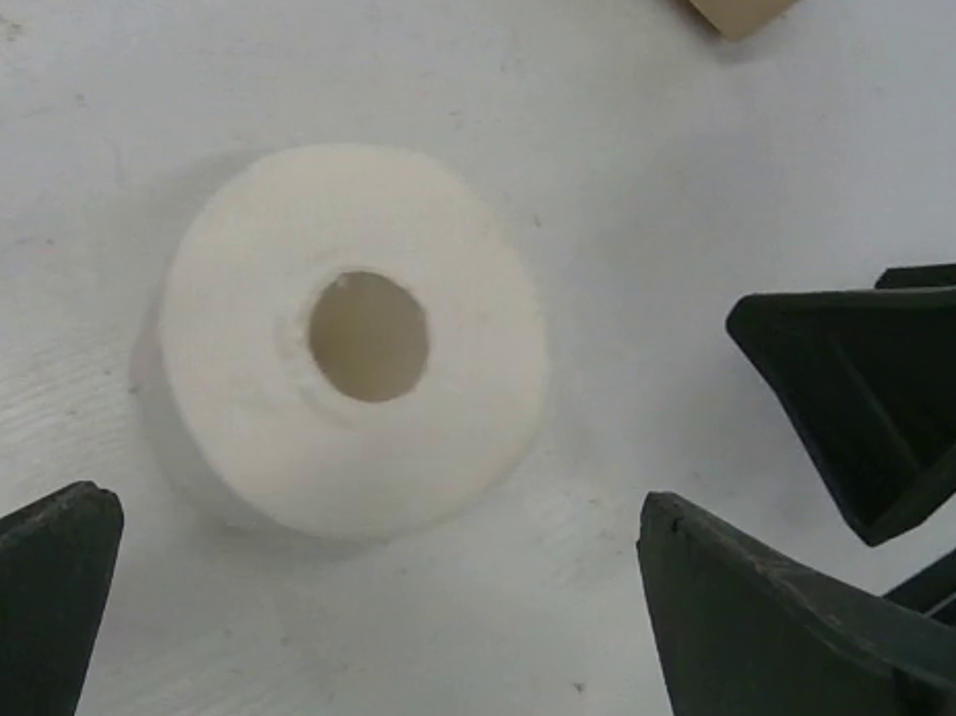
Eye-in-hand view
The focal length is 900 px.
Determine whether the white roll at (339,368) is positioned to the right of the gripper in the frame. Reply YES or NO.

NO

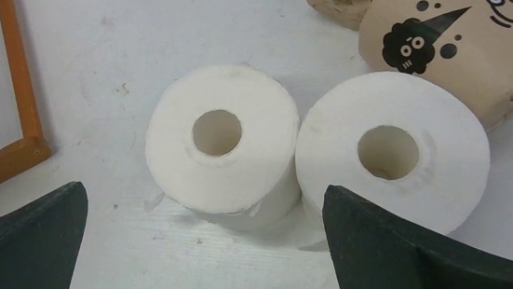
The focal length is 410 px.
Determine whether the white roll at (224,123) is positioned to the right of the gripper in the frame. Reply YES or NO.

YES

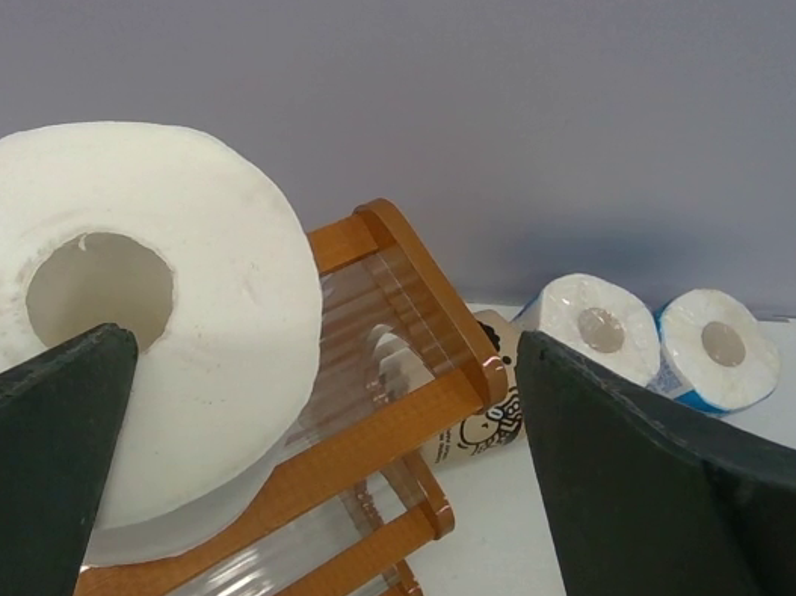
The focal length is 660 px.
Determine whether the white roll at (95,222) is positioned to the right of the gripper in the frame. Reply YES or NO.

NO

